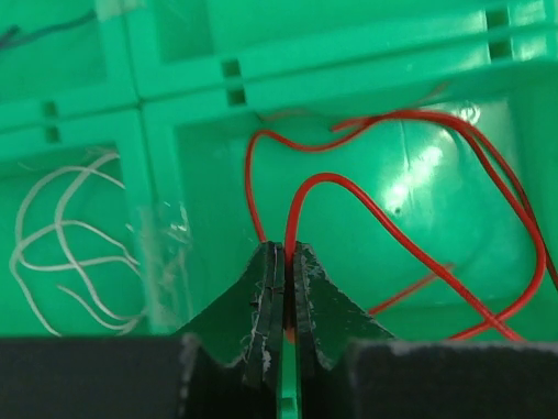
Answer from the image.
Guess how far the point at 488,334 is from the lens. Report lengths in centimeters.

Its depth is about 21.3 centimeters.

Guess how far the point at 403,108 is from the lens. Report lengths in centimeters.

Its depth is about 21.4 centimeters.

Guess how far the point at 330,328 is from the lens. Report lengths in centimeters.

Its depth is about 8.1 centimeters.

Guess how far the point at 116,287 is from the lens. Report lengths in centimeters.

Its depth is about 25.8 centimeters.

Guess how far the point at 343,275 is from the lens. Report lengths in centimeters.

Its depth is about 23.9 centimeters.

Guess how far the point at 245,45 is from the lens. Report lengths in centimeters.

Its depth is about 23.7 centimeters.

